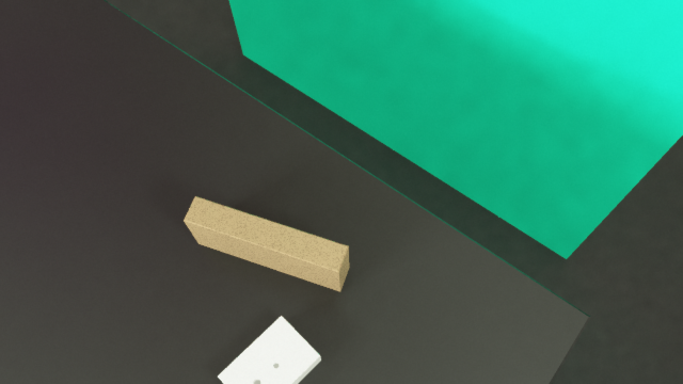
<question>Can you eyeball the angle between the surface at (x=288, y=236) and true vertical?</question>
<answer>90 deg.</answer>
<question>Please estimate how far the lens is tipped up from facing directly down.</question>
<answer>24 deg.</answer>
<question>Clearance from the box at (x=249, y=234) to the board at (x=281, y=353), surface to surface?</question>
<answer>37 millimeters.</answer>
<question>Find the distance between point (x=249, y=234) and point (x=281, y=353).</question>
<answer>92 millimeters.</answer>
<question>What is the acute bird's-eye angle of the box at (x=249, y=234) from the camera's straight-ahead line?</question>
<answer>68 deg.</answer>
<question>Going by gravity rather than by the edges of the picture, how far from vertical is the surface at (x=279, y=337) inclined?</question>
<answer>90 deg.</answer>
